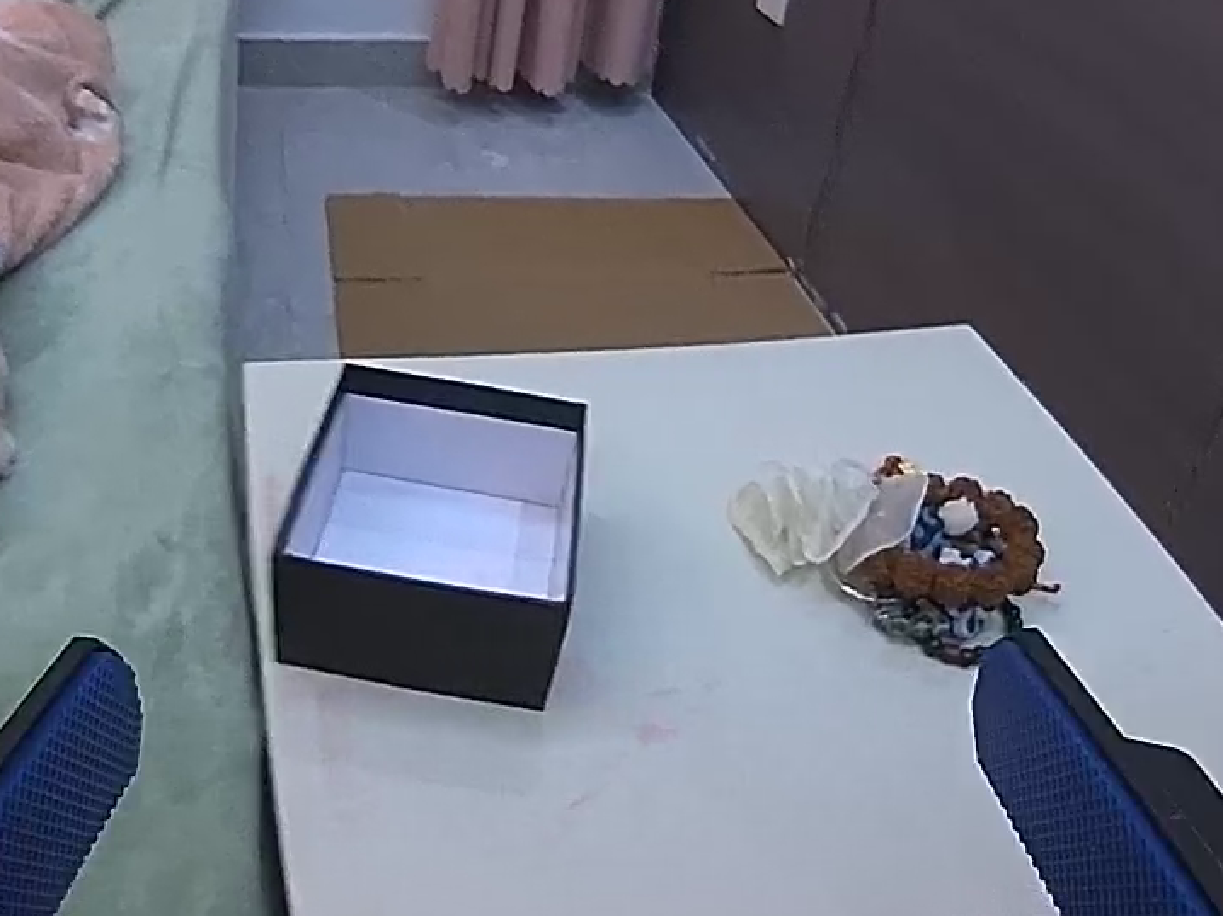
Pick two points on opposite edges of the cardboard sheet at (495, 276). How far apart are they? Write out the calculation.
Physical size ≈ 69.1 cm
Edges: (334, 276), (792, 276)
Size in the image = 792 - 334 = 458 px
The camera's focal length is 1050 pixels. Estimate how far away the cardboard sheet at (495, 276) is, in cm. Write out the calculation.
Distance = focal length * physical size / size in the image = 1050 * 69.1 / 458 = 158.4 cm
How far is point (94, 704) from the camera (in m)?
0.10
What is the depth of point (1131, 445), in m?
0.92
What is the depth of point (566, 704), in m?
0.38
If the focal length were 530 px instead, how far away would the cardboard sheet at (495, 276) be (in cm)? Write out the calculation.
Distance = focal length * physical size / size in the image = 530 * 69.1 / 458 = 80.0 cm
